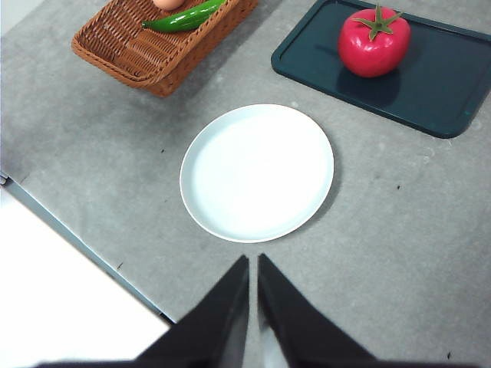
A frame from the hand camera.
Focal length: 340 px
Between the tomato and the brown wicker basket, the one lying at greater depth is the brown wicker basket.
The plate seen at x=258, y=168 has a width of 18 centimeters.
By my estimate, the dark tray is 42 centimeters from the camera.
In camera coordinates, the plate seen at x=258, y=168 has a depth of 42 centimeters.
